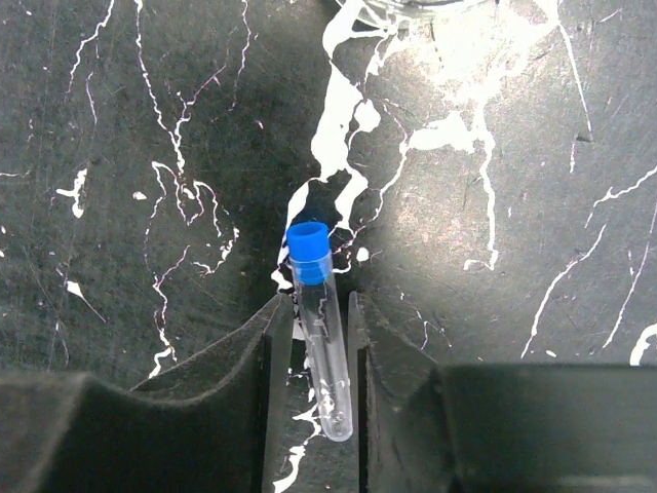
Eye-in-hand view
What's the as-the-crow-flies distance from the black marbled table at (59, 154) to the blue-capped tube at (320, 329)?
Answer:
~98 millimeters
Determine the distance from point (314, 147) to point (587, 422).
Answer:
~112 millimeters
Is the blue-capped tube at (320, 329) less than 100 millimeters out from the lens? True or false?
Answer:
false
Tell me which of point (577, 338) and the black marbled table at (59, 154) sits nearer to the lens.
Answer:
the black marbled table at (59, 154)
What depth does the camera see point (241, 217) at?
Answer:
~142 millimeters
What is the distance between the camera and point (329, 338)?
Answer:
~153 millimeters
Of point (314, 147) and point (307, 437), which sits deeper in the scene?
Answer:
point (307, 437)
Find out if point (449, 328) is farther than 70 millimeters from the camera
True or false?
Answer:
true
